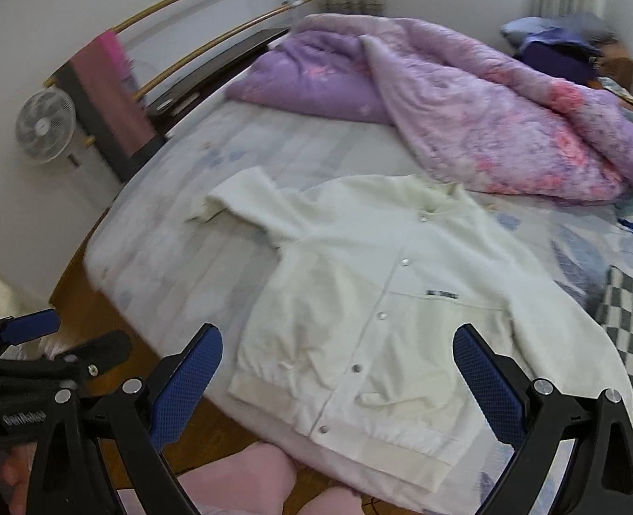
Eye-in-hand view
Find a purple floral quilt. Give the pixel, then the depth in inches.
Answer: x=476, y=106, 25.4 in
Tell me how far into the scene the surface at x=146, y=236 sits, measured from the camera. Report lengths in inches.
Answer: 30.9
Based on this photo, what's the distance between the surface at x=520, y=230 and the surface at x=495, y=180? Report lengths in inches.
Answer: 5.5
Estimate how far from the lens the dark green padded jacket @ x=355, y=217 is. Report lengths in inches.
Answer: not in this picture
